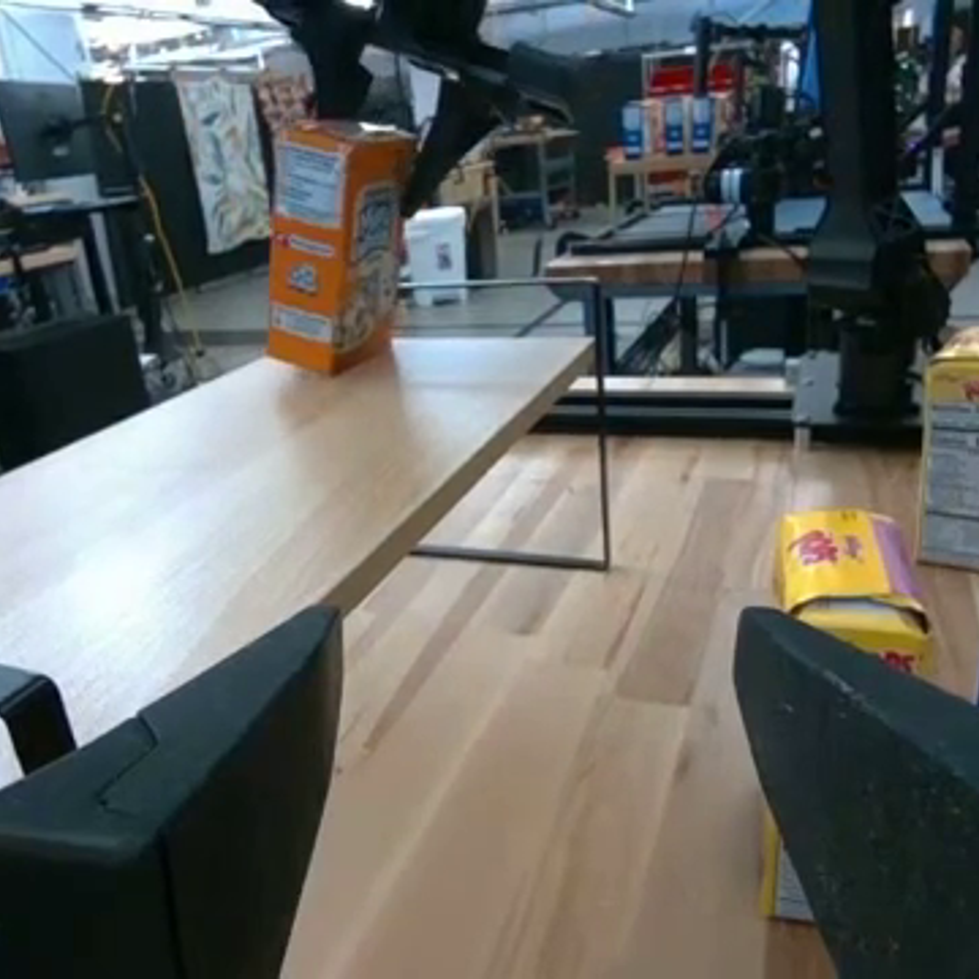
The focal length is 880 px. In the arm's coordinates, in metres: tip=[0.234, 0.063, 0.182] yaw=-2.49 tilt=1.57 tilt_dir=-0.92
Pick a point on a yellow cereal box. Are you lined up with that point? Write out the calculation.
Yellow cereal box: pixel (841, 569)
Going straight down, the gripper lands: below the image
Offset right in the image ≈ 0.096 m
Offset up in the image ≈ 0.148 m
Image right, in the arm's axes = (cos(yaw), sin(yaw)) = (cos(-2.49), sin(-2.49)) = (-0.795, -0.606)
Image up, in the arm's axes = (-sin(yaw), cos(yaw)) = (0.606, -0.795)
Move = offset right × image right + offset up × image up = 0.096 × (-0.795, -0.606) + 0.148 × (0.606, -0.795) = (0.013, -0.176) m
Target = tip + move = (0.234, 0.063) + (0.013, -0.176) = (0.247, -0.113) m
Distance to move = √(0.013² + (-0.176)²) = 0.176 m
Lined up (within 0.02 m)? 0.176 ≥ 0.02, so no
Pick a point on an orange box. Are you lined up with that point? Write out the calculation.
Orange box: pixel (341, 159)
Going straight down, the gripper lands: below the image
Offset right in the image ≈ -0.068 m
Offset up in the image ≈ 0.360 m
Image right, in the arm's axes = (cos(yaw), sin(yaw)) = (cos(-2.49), sin(-2.49)) = (-0.795, -0.606)
Image up, in the arm's axes = (-sin(yaw), cos(yaw)) = (0.606, -0.795)
Move = offset right × image right + offset up × image up = -0.068 × (-0.795, -0.606) + 0.360 × (0.606, -0.795) = (0.272, -0.245) m
Target = tip + move = (0.234, 0.063) + (0.272, -0.245) = (0.506, -0.182) m
Distance to move = √(0.272² + (-0.245)²) = 0.366 m
Lined up (within 0.02 m)? 0.366 ≥ 0.02, so no
